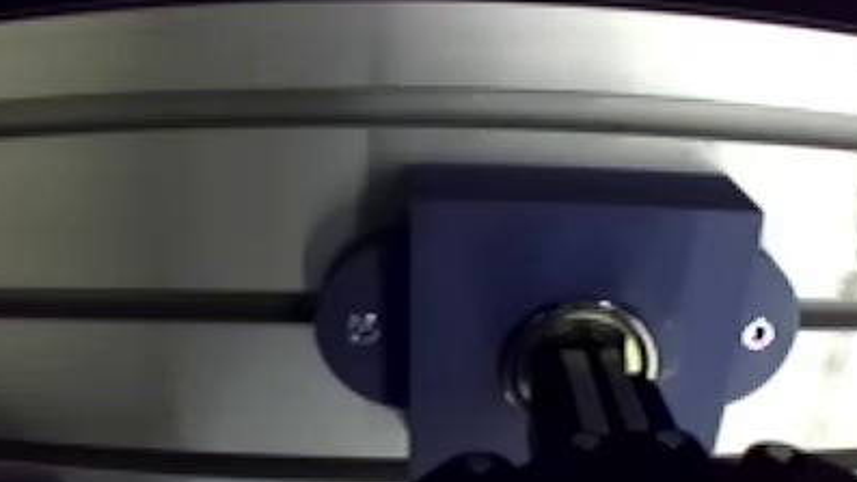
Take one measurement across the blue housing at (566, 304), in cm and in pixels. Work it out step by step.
Real size ≈ 11.4 cm
Opposite edges: (316, 332), (786, 281)
Size in pixels = sqrt((786 - 316)^2 + (332 - 281)^2) = 473 px
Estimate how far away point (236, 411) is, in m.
0.21
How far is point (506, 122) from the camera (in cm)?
18.4
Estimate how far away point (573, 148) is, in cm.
18.2
